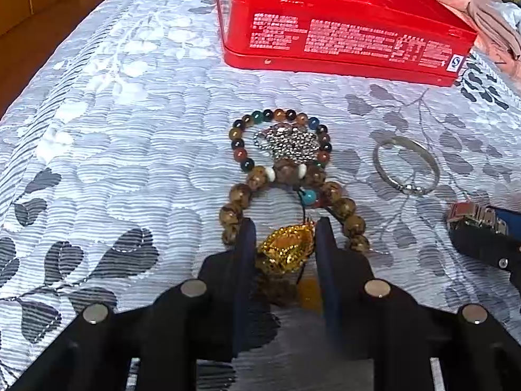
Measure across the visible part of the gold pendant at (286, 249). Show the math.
Physical size: about 1.7 cm
Edges: (281, 227), (291, 271)
Size in pixels = sqrt((291 - 281)^2 + (271 - 227)^2) = 45 px
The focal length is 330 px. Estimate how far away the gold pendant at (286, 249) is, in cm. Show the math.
Distance from the camera = focal length * physical size / size in pixels = 330 * 1.7 / 45 = 12.5 cm
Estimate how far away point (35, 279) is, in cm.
10.2
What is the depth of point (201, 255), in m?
0.135
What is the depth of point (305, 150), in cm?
18.8
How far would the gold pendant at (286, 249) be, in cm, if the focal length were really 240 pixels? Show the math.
Distance from the camera = focal length * physical size / size in pixels = 240 * 1.7 / 45 = 9.1 cm
